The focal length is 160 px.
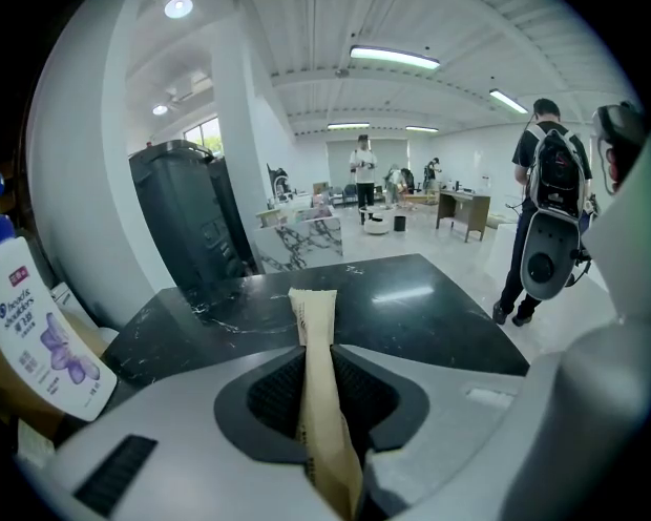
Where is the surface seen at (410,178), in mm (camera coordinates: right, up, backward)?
(3228, 3164, -5298)

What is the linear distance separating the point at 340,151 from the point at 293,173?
1.863 metres

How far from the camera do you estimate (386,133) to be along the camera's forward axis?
4.620 m

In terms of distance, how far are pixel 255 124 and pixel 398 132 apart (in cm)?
604.6

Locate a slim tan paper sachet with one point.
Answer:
(316, 336)

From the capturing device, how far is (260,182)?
1.016 m

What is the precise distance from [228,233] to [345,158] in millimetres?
5555

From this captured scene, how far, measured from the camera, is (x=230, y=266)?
93.0 cm

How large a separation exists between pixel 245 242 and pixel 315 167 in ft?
16.634

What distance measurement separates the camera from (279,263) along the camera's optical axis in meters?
0.872

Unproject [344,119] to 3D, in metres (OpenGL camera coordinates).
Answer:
(0.586, 4.151, -3.763)

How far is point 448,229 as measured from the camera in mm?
2733

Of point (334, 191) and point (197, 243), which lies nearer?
point (197, 243)

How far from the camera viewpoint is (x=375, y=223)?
9.565 feet

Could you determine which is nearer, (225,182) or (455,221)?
(225,182)

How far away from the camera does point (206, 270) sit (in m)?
0.700

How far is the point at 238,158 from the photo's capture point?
0.918 meters

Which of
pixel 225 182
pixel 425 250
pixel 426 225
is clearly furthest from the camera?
pixel 426 225
